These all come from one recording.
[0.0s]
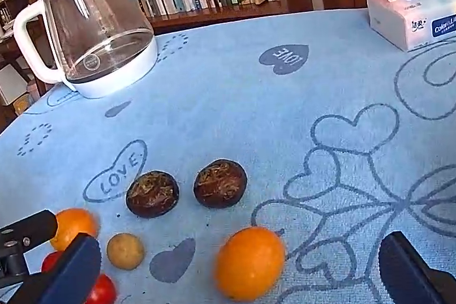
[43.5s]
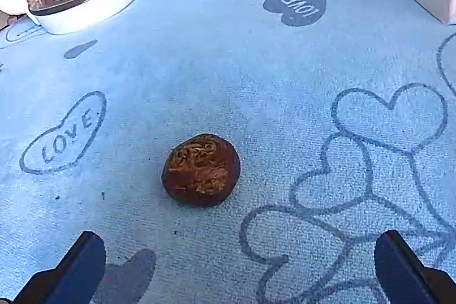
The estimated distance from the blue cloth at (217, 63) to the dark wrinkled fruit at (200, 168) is 119 millimeters.
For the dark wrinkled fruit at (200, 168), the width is 37 millimeters.
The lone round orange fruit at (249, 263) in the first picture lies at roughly 179 millimeters from the camera.
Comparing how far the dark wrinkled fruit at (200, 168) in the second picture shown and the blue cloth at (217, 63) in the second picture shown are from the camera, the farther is the blue cloth.
